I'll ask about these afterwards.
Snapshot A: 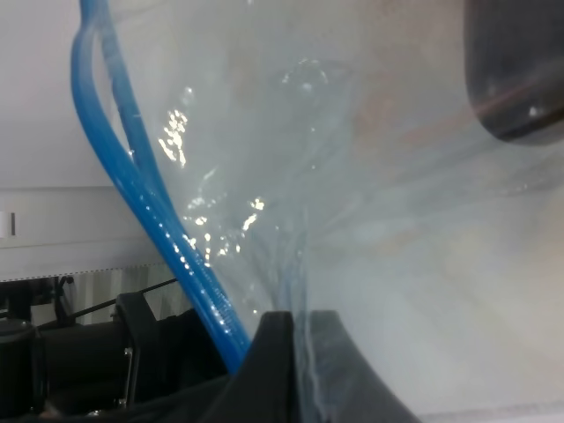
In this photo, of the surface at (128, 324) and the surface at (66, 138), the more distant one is the surface at (66, 138).
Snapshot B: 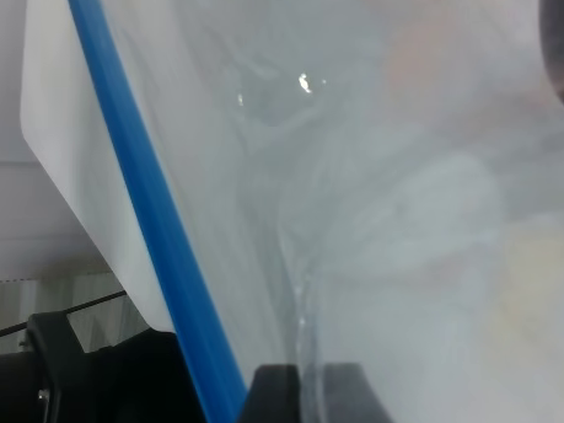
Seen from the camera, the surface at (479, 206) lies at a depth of 314 mm.
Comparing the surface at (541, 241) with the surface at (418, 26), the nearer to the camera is the surface at (541, 241).
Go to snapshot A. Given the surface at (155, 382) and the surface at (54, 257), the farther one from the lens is the surface at (54, 257).
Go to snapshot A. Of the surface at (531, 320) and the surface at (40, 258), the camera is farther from the surface at (40, 258).
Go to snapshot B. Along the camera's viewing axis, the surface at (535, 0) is 296 mm out.
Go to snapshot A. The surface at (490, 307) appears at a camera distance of 247 mm.
